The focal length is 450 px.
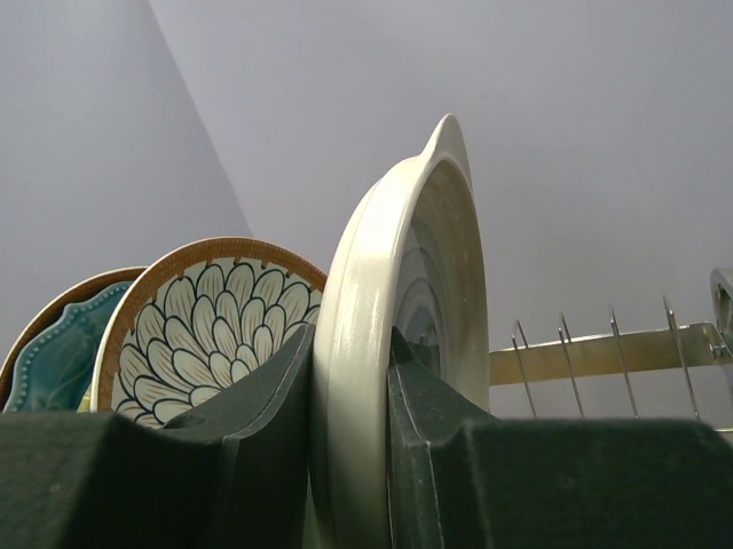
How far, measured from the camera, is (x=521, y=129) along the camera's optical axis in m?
0.39

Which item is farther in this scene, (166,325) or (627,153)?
(627,153)

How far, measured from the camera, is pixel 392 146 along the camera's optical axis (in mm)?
473

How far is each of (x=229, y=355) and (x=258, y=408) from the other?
199 millimetres

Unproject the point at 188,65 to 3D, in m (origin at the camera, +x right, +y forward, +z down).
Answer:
(-0.253, 0.620, -0.300)

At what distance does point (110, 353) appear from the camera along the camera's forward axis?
0.19 meters

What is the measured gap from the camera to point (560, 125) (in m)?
0.37

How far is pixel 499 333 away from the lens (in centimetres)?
48.7

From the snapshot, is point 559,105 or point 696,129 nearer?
point 696,129

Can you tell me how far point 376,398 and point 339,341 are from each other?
1.6 cm

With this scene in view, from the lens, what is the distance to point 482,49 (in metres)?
0.38

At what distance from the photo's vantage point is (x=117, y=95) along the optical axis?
578 millimetres

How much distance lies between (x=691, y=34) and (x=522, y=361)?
25.2 centimetres

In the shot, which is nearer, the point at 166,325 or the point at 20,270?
the point at 166,325

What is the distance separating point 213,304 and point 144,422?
7.9cm

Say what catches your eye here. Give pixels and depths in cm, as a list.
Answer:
- floral plate (212, 326): 26.7 cm
- mint tray (395, 246): 11.6 cm

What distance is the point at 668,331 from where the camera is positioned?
0.26 meters

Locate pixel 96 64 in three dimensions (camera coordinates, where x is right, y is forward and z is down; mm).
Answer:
(-347, 564, -274)
